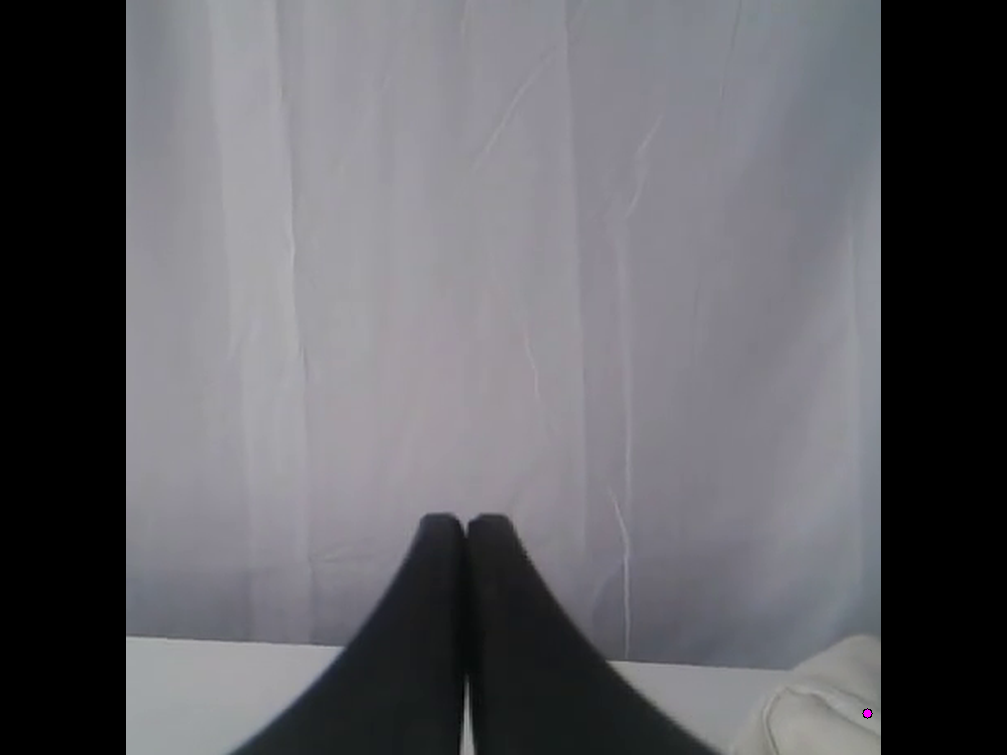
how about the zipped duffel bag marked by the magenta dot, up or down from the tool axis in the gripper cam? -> Down.
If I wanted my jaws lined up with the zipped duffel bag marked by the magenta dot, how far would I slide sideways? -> Right by 14.7 centimetres.
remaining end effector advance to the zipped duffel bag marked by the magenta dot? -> 13.0 centimetres.
